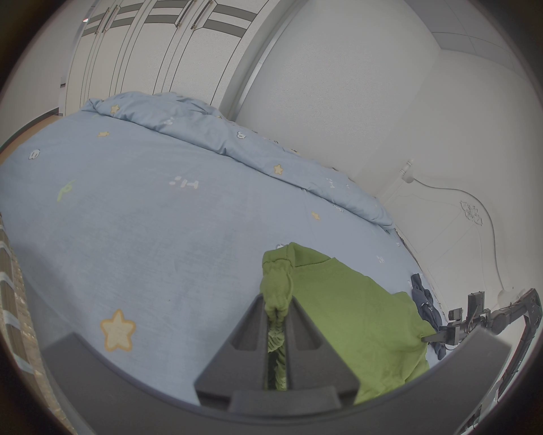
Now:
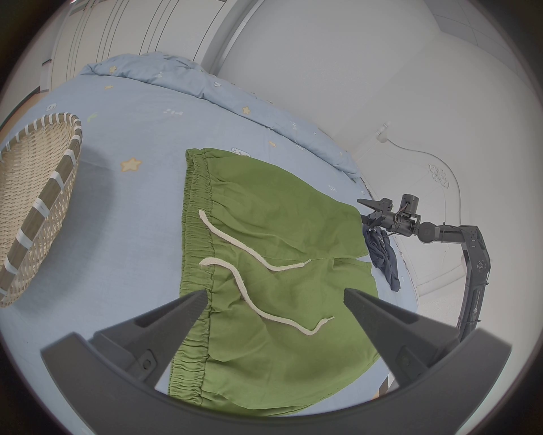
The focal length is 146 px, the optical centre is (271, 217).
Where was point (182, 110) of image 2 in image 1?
[197, 177]
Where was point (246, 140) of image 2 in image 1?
[289, 221]
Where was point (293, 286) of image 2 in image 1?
out of view
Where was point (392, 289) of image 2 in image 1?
[438, 358]
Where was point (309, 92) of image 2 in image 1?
[328, 135]
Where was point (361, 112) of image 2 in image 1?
[380, 150]
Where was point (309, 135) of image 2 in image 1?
[346, 191]
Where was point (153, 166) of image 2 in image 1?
[159, 333]
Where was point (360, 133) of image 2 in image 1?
[382, 174]
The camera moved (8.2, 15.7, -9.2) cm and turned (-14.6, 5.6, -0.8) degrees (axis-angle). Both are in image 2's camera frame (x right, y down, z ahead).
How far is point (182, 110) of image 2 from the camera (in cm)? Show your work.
Same point in image 1: (197, 177)
Lens distortion: too large to triangulate
Depth by eye ≈ 31.3 cm
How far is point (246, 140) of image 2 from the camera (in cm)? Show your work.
Same point in image 1: (289, 221)
Lens distortion: too large to triangulate
Depth by eye ≈ 39.8 cm
